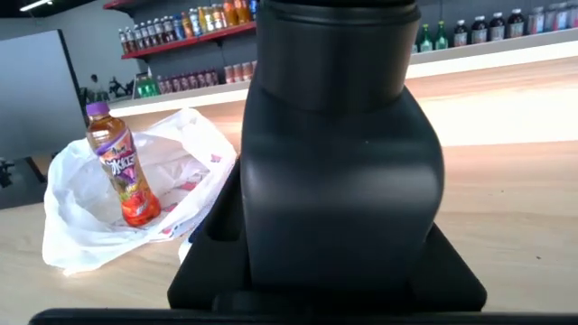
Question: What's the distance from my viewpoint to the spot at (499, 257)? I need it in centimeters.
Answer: 31.3 centimeters

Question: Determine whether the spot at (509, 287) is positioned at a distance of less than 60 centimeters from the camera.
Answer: yes

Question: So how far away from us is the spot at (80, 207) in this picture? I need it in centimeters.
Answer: 52.7 centimeters

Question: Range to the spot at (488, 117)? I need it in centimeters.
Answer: 50.8 centimeters

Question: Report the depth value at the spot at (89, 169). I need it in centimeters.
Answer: 56.0 centimeters

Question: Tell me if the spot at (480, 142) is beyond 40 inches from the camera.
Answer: no

